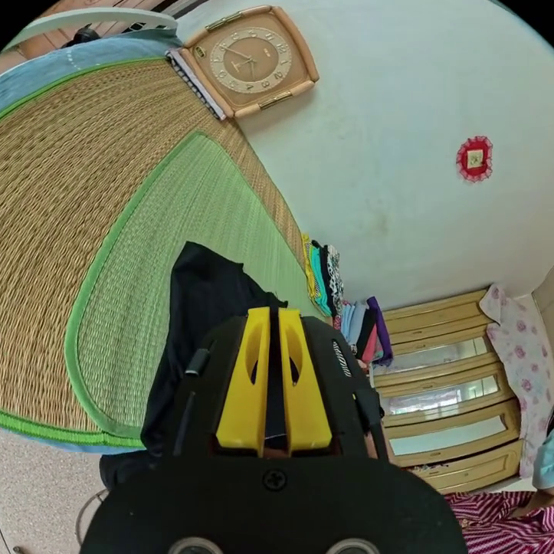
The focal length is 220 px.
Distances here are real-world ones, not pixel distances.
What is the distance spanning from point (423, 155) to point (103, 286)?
1426mm

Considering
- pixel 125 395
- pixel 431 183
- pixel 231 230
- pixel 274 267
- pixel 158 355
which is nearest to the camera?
pixel 125 395

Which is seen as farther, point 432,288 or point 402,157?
point 432,288

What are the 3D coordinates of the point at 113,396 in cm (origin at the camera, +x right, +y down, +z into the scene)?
(-21.4, 14.2, 19.8)

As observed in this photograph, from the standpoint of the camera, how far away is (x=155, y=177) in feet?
1.285

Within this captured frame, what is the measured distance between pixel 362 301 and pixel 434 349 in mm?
964

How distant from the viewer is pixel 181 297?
1.213 ft

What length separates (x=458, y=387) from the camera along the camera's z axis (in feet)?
4.987

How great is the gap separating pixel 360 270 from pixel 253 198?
1.240 meters

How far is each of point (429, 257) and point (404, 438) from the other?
173.1 centimetres

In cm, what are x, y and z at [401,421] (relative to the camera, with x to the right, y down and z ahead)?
(126.4, 136.3, 159.7)

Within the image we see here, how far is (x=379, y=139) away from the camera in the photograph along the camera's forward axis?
918 millimetres

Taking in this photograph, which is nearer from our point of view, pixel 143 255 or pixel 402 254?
pixel 143 255

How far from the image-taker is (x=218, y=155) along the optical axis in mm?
681

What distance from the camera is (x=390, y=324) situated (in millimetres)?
2183

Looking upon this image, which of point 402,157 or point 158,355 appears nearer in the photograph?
point 158,355

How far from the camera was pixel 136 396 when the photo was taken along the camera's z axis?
229 mm

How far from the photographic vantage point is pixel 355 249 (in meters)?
1.570

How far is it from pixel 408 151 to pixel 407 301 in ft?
5.691

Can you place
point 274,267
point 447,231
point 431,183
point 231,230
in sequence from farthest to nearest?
point 447,231 → point 431,183 → point 274,267 → point 231,230

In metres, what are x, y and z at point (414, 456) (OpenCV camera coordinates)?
(1.328, 1.585, 1.275)

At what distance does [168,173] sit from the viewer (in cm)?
43.5

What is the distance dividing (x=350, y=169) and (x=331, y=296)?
2.343 feet
